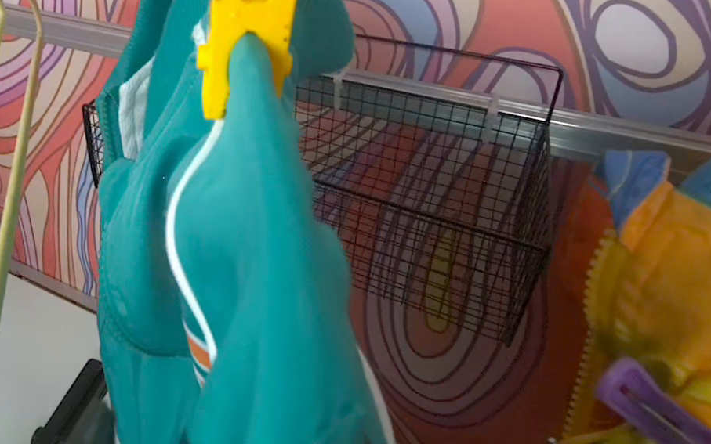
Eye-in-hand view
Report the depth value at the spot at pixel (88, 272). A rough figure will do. Roughly 83 cm
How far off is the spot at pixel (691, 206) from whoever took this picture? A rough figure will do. Roughly 17 cm
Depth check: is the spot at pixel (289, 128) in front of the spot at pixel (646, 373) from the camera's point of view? Yes
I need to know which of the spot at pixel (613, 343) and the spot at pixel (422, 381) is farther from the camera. The spot at pixel (422, 381)
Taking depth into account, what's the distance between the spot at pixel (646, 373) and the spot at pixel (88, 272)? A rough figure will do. Roughly 85 cm
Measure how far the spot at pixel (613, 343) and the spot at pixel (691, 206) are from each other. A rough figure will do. Roughly 4 cm
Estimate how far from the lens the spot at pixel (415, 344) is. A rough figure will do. Roughly 71 cm
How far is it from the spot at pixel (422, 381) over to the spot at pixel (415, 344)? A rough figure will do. Roughly 5 cm
